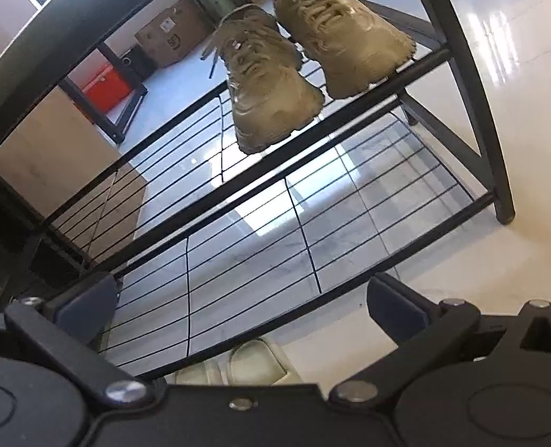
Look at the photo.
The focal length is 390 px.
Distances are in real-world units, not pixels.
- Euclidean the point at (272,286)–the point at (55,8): 48.7 cm
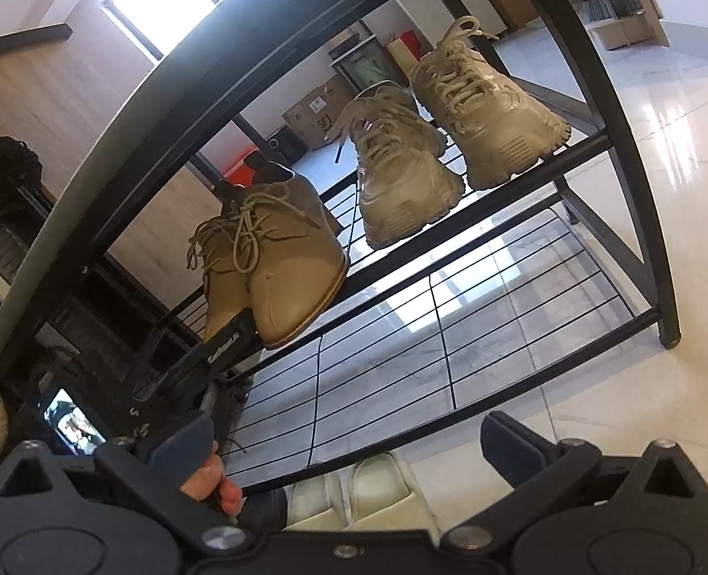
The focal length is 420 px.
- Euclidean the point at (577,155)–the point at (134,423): 36.0 cm
